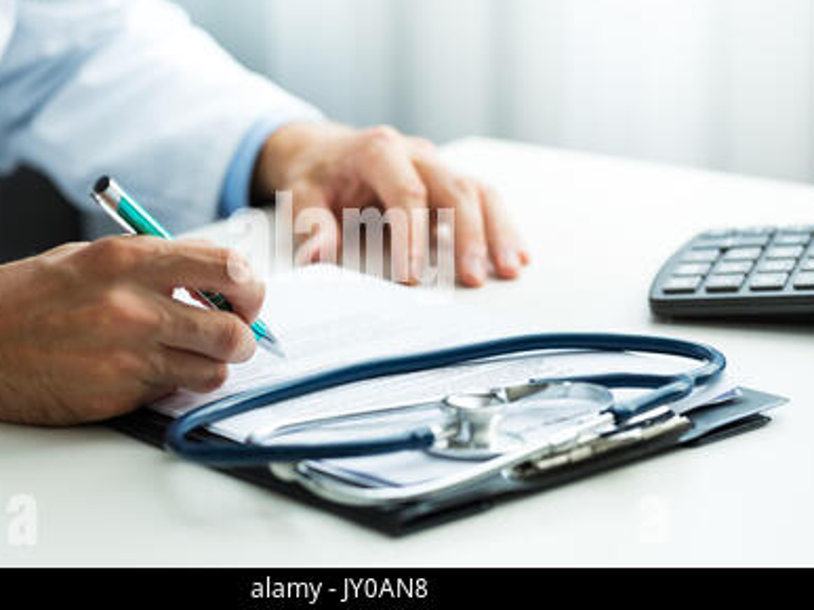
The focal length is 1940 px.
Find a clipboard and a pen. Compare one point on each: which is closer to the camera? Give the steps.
Clipboard: at (493, 491), depth ≈ 78.2 cm
Pen: at (154, 228), depth ≈ 90.5 cm
Depths: 78.2 < 90.5
Answer: clipboard
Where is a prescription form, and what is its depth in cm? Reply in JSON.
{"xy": [392, 329], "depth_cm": 96.5}
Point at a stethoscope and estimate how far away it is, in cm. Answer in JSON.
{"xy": [457, 413], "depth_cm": 80.7}
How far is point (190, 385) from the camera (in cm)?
87.9
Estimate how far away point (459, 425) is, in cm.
80.6
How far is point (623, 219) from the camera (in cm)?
122.1
